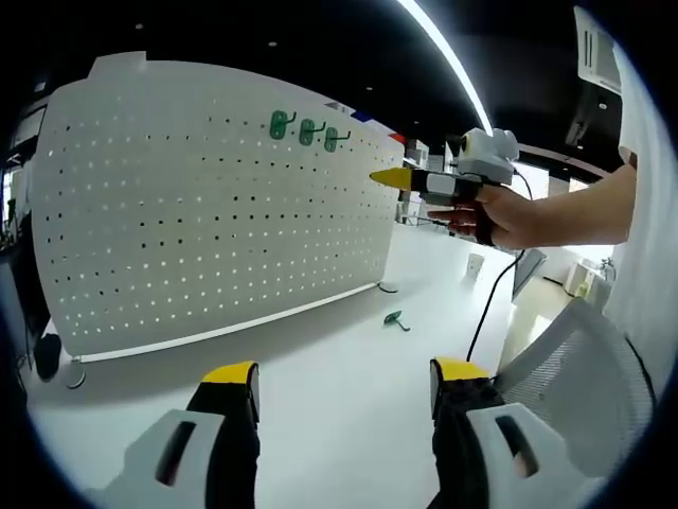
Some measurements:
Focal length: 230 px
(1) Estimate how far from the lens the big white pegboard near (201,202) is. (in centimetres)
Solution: Maybe 23.4 centimetres.
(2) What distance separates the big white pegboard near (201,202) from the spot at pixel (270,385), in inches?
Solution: Roughly 9.5 inches.
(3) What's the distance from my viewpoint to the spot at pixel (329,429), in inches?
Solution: 7.3 inches from the camera.
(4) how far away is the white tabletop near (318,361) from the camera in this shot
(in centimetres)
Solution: Approximately 29.4 centimetres.
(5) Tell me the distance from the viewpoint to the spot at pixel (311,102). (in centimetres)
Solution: It's about 29.1 centimetres away.
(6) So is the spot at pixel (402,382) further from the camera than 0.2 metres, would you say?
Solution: yes
